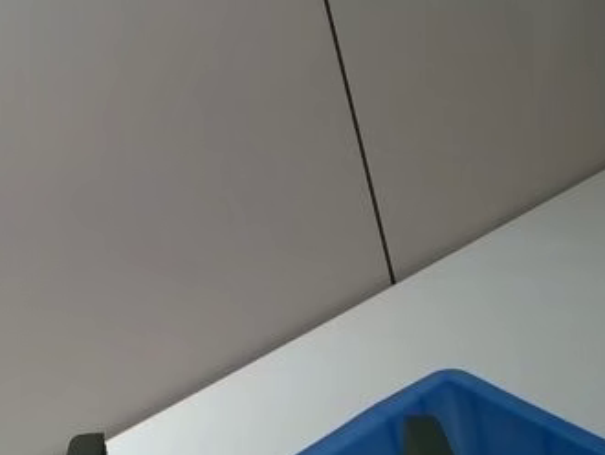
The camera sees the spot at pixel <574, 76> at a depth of 74.3 centimetres.
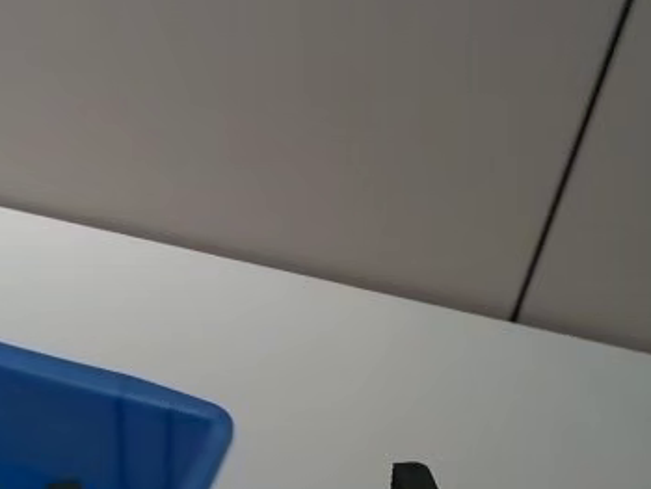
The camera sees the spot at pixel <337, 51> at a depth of 44.6 centimetres.
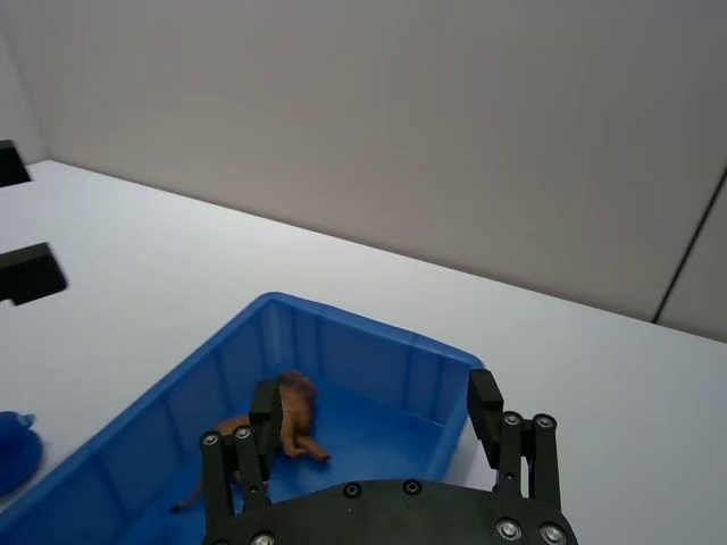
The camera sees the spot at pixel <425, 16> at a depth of 41.9 centimetres.
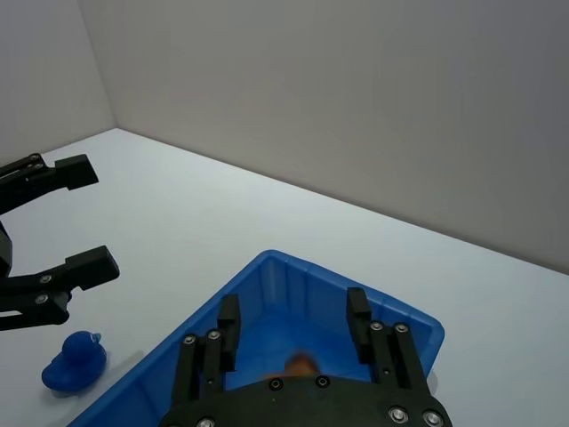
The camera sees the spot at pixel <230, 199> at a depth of 56.6 centimetres.
